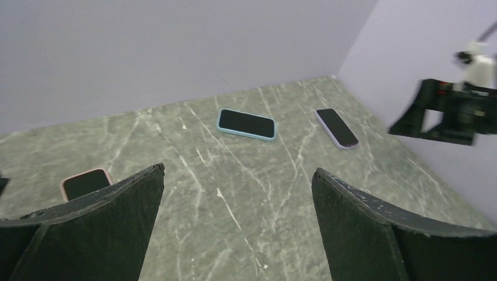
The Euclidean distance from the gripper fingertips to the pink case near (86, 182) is 42.5 cm.
